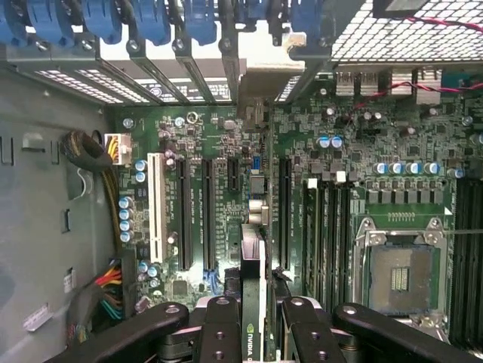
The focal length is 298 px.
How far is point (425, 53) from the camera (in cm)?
18.3
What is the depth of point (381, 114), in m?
0.235
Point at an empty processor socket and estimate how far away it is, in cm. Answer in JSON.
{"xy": [400, 273], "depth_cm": 24.5}
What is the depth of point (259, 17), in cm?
12.3
